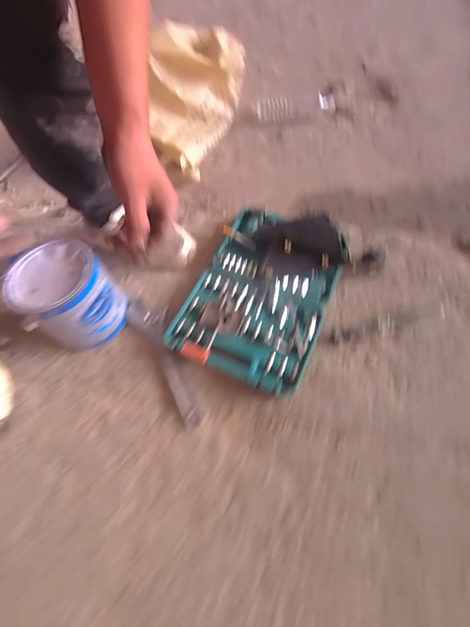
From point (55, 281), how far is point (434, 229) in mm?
832

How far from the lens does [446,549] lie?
44.5 centimetres

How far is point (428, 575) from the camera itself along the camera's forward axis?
17.22 inches

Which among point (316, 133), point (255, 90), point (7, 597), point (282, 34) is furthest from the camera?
point (282, 34)

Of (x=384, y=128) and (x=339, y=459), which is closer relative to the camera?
(x=339, y=459)

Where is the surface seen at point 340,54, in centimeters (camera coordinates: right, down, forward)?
(39.5, -96.3, 113.3)

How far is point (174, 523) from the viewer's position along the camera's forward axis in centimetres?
49.7

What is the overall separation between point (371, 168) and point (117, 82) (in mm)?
753

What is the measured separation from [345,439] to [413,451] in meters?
0.107

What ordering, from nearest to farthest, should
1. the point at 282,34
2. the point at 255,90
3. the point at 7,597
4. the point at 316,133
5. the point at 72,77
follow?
the point at 72,77
the point at 7,597
the point at 316,133
the point at 255,90
the point at 282,34

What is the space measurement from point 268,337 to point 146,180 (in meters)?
0.368

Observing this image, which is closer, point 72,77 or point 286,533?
point 72,77

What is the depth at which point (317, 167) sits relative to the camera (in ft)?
2.867

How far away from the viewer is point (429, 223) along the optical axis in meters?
0.754

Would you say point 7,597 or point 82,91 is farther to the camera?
point 7,597

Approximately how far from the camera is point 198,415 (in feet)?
1.828

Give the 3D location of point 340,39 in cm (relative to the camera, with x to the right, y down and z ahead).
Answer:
(41.1, -106.3, 117.8)

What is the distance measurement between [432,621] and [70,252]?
0.764 metres

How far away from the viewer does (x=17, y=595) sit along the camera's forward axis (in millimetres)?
470

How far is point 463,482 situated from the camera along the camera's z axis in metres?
0.484

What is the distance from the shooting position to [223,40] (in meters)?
0.815

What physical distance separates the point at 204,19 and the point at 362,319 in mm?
1597

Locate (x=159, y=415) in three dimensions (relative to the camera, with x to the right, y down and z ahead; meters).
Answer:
(-0.133, 0.181, 0.564)
